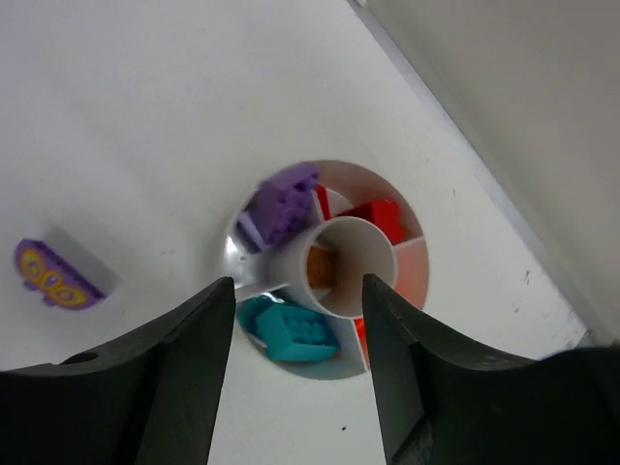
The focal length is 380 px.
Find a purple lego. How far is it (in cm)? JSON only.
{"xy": [46, 271], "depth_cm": 25.4}
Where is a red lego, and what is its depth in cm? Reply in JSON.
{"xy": [380, 212], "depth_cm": 27.2}
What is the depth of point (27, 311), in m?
0.275
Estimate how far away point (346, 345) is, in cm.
26.4
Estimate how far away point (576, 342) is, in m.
0.449
